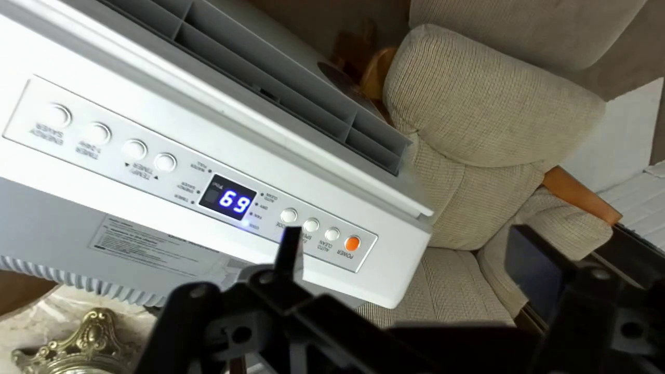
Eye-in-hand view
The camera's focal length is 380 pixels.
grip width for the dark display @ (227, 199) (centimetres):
4.0
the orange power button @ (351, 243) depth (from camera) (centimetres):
38.7
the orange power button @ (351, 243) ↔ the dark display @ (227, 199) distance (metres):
0.134
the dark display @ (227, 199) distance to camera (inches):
12.8
